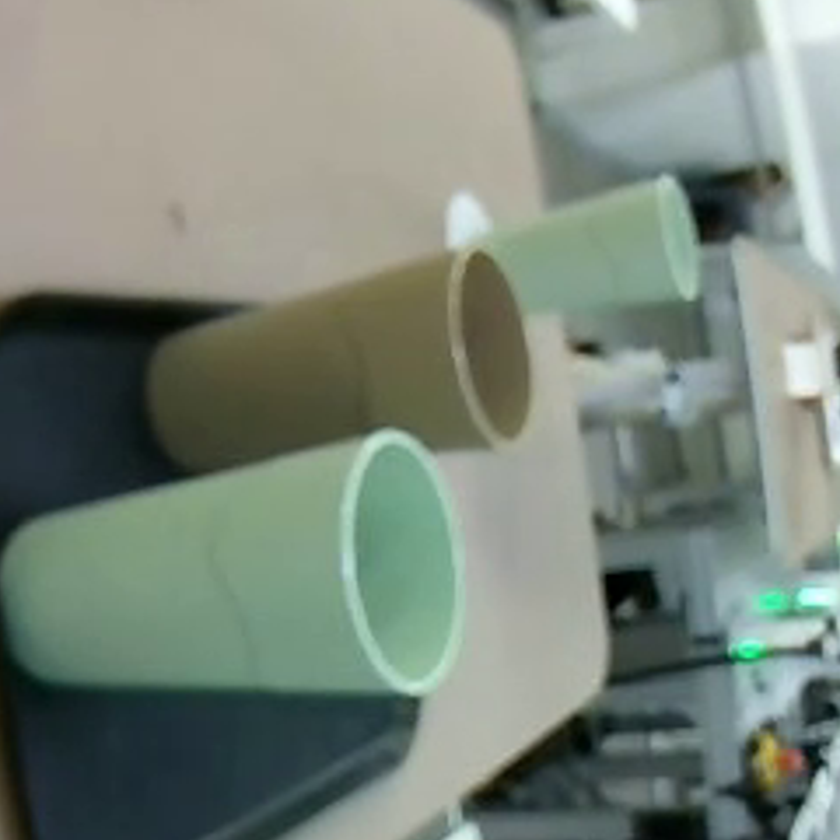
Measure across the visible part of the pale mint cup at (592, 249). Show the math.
Physical size ≈ 7.6 cm
Edge pixels: (581, 201), (607, 307)
Size in the image = sqrt((607 - 581)^2 + (307 - 201)^2) = 109 px
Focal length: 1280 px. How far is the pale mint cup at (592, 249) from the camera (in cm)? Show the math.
Depth = focal length * physical size / size in the image = 1280 * 7.6 / 109 = 89.2 cm
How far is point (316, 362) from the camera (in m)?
0.517
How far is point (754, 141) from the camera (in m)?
3.793
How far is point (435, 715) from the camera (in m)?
0.798
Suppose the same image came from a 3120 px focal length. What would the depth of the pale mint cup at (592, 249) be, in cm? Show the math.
Depth = focal length * physical size / size in the image = 3120 * 7.6 / 109 = 217.5 cm
